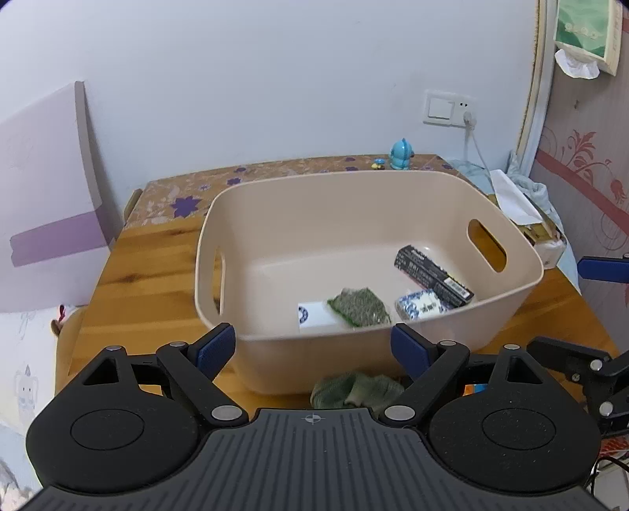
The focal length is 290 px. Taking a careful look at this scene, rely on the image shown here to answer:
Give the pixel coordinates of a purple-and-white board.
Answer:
(47, 188)

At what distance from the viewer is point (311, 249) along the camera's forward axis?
1.244ft

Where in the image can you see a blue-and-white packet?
(420,307)

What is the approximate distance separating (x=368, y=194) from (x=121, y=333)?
0.35 metres

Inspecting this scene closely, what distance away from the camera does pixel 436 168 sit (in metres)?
0.63

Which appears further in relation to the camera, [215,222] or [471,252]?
[471,252]

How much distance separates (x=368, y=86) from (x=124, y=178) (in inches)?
23.88

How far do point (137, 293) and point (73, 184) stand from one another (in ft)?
1.20

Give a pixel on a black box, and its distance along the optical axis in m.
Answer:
[432,275], 0.329 m

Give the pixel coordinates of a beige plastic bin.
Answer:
(507, 302)

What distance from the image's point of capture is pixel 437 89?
58.9cm

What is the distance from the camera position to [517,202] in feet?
1.25

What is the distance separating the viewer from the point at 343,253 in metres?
0.39

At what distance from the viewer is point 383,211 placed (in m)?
0.36

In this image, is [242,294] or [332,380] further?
[242,294]

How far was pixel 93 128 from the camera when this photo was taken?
0.48 m

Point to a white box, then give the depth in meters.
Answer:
(314, 316), 0.300 meters

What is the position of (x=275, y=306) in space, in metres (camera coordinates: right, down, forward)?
(-0.042, 0.057, 0.332)

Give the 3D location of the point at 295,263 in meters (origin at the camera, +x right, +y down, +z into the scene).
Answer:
(-0.022, 0.009, 0.378)

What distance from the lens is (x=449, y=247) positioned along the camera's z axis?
1.200ft

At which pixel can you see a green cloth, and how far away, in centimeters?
[357,388], 19.2 centimeters

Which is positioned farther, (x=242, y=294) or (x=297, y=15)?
(x=297, y=15)

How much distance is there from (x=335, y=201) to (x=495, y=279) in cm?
20.8
